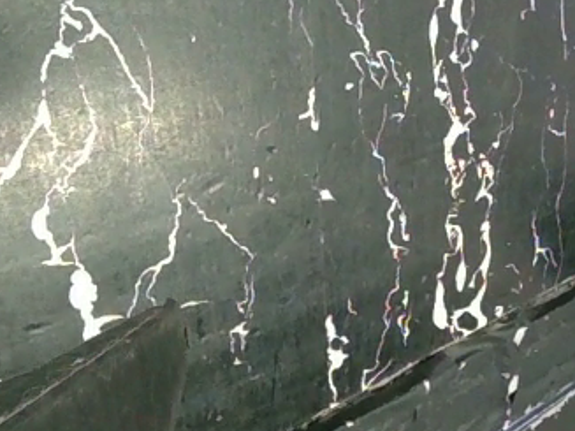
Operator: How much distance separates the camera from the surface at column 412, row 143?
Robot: Looking through the camera, the surface at column 412, row 143 is about 32.0 centimetres away.
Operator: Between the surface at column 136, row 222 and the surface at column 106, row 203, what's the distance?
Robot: Measured point to point, the surface at column 136, row 222 and the surface at column 106, row 203 are 1.2 centimetres apart.
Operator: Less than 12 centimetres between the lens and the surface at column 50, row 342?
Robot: no
